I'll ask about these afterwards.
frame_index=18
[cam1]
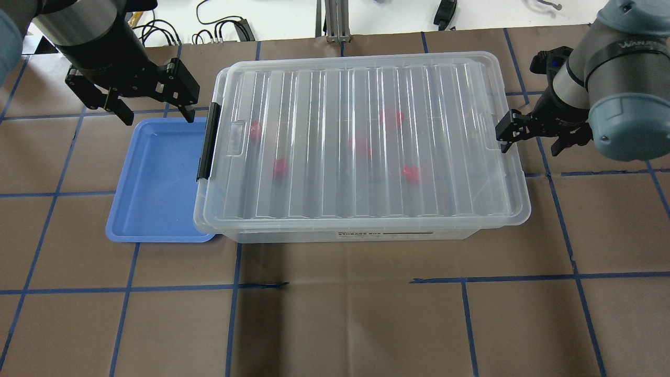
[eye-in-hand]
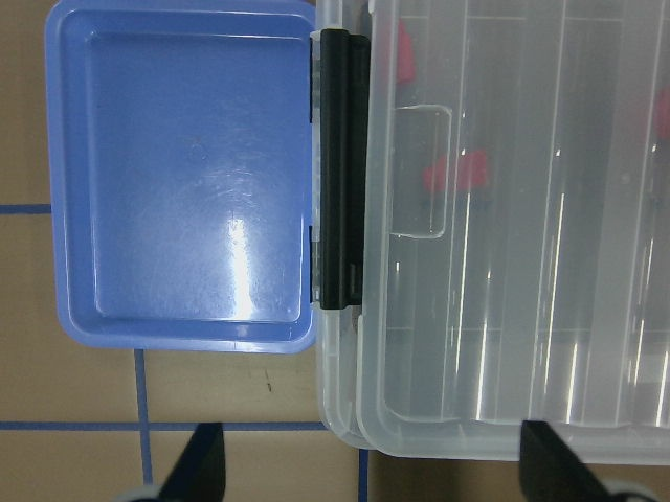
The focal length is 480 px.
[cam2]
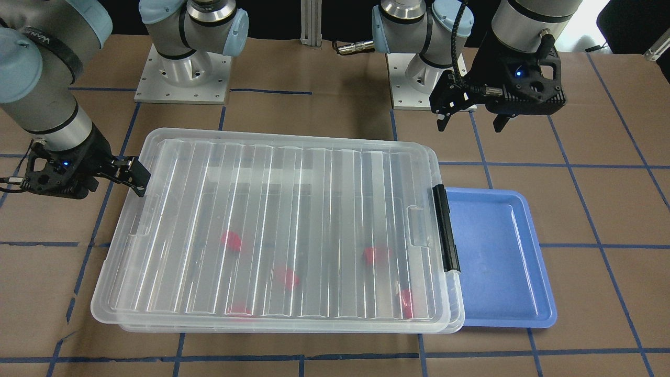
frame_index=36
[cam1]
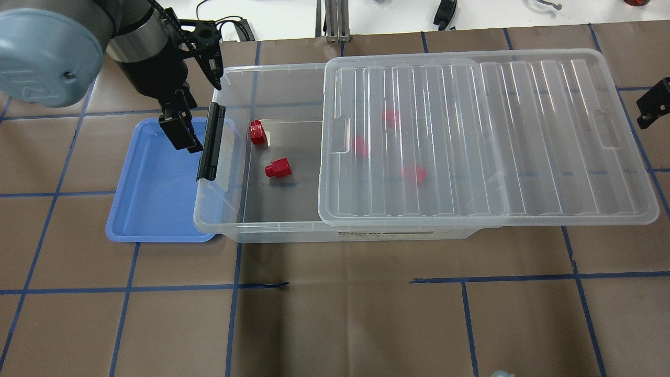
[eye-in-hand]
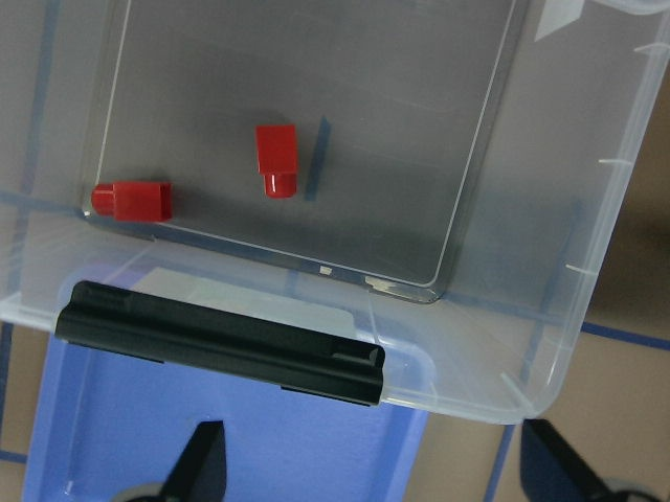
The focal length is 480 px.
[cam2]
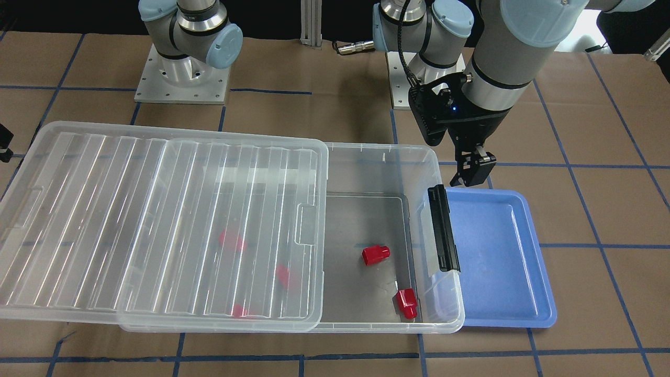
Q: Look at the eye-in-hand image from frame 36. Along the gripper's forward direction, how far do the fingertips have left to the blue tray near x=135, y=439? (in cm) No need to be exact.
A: 28 centimetres
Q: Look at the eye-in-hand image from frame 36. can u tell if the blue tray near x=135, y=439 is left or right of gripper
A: left
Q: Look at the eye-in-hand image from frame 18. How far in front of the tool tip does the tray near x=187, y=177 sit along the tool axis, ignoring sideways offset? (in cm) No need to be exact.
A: 34 centimetres
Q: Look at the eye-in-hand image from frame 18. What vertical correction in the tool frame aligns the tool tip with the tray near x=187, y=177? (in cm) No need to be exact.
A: 10 centimetres up
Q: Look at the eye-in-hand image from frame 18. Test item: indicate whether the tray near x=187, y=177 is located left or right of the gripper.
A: left
